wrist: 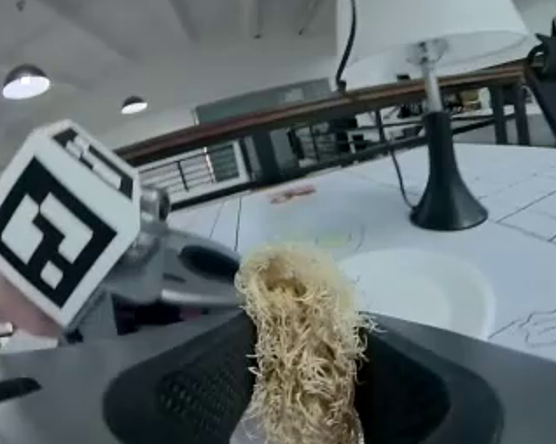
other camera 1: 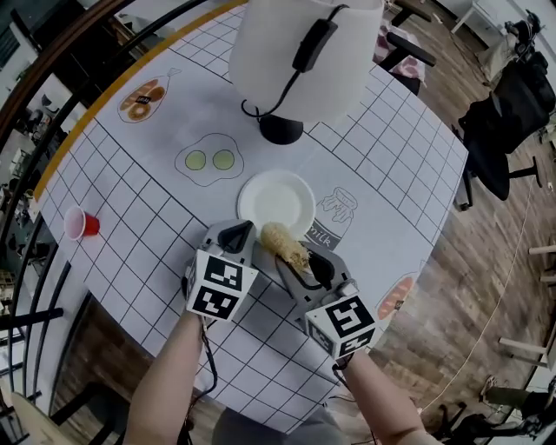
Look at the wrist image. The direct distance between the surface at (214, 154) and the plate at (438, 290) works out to 257.7 inches.
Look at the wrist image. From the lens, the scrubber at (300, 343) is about 3.2 inches away.
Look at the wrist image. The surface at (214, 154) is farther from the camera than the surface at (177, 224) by 222.1 inches.
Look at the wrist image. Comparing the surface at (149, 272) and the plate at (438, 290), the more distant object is the plate at (438, 290).
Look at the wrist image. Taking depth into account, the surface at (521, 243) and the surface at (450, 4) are 9.0 inches apart.
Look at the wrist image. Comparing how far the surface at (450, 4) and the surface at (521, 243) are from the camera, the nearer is the surface at (450, 4).
